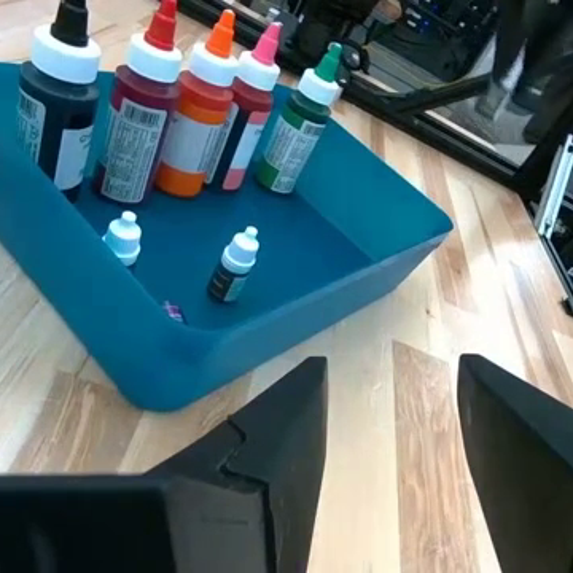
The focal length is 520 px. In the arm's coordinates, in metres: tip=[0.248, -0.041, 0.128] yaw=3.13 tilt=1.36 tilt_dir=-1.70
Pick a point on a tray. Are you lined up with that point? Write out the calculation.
Tray: at (314, 207)
Spot straight below the gripper: below the image
Gap right in the image ≈ 0.015 m
Gap up in the image ≈ 0.326 m
Image right, in the arm's axes = (cos(yaw), sin(yaw)) = (cos(3.13), sin(3.13)) = (-1.000, 0.012)
Image up, in the arm's axes = (-sin(yaw), cos(yaw)) = (-0.012, -1.000)
Move = gap right × image right + gap up × image up = 0.015 × (-1.000, 0.012) + 0.326 × (-0.012, -1.000) = (-0.019, -0.326) m
New position = tip + move = (0.248, -0.041) + (-0.019, -0.326) = (0.229, -0.367) m
Length of the move = √((-0.019)² + (-0.326)²) = 0.327 m
Lined up (within 0.02 m)? 0.327 ≥ 0.02, so no
